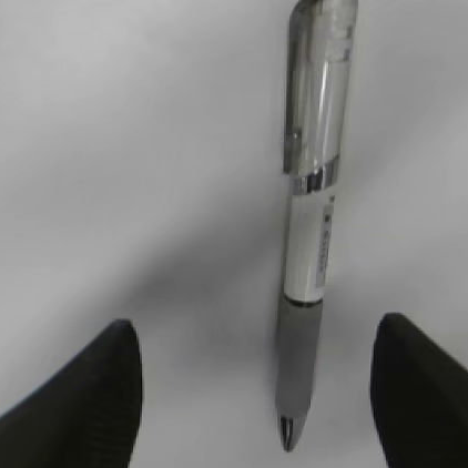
From the end effector fingertips to the pen it is eight centimetres.
